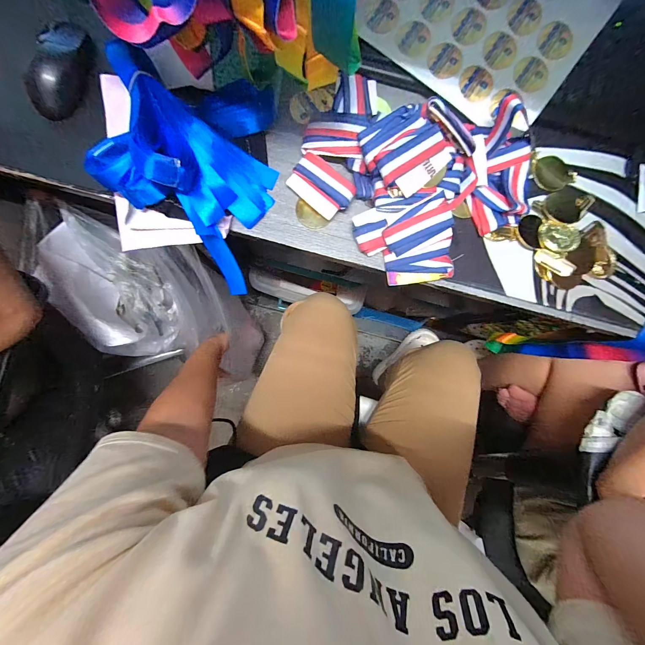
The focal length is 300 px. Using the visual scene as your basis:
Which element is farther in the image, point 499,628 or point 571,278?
point 571,278

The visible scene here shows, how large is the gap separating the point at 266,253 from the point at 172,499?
1.871 feet

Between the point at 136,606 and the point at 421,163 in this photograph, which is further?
the point at 421,163

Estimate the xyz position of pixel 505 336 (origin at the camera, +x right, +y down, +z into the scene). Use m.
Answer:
(0.353, 0.027, 0.584)

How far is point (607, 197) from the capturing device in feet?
1.262

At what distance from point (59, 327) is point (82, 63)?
38.2cm

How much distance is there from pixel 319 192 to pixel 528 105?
287 millimetres

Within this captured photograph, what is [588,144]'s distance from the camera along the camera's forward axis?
1.306 ft

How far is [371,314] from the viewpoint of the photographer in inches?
36.72

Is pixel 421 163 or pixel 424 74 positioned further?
pixel 424 74

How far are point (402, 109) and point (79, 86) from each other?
1.266ft

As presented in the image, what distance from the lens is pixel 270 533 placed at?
0.207m

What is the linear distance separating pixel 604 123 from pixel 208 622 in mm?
635

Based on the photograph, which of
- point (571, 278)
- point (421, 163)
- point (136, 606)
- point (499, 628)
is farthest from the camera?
point (571, 278)

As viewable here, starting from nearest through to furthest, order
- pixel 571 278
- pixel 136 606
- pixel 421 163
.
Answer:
pixel 136 606
pixel 421 163
pixel 571 278

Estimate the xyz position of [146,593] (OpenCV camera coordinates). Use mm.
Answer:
(-88, 135, 150)

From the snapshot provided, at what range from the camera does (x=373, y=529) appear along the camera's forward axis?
0.828 feet

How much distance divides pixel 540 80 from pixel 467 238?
21.3cm

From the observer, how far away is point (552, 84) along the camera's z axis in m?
0.370

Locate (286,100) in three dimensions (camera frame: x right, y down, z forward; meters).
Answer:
(-0.045, -0.275, 0.374)

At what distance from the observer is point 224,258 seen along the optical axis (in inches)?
14.62

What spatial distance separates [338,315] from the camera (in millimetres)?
551

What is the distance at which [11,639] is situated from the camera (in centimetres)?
12.5
